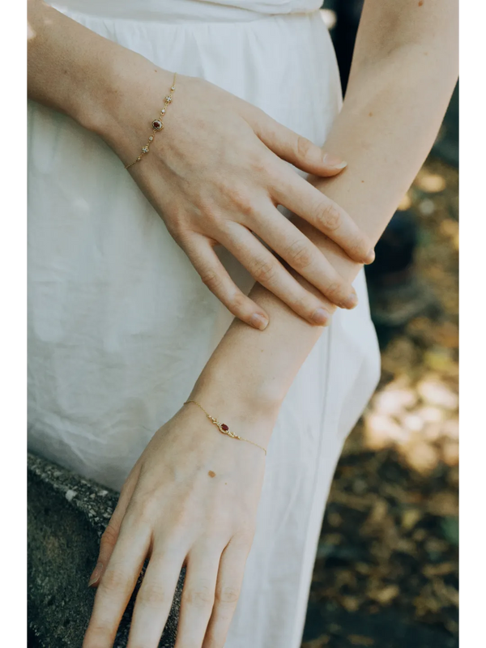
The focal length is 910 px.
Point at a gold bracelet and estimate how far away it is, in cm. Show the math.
Position in the image: (155, 125)
Edges: (129, 168), (176, 73)
Apparent size = √((176 − 129)² + (168 − 73)²) = 106 px
Actual size ≈ 5.8 cm
Distance = focal length × actual size ÷ apparent size = 910 × 5.8 ÷ 106 = 49.8 cm
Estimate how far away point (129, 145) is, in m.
0.51
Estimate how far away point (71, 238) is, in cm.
54.2
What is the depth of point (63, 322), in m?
0.55
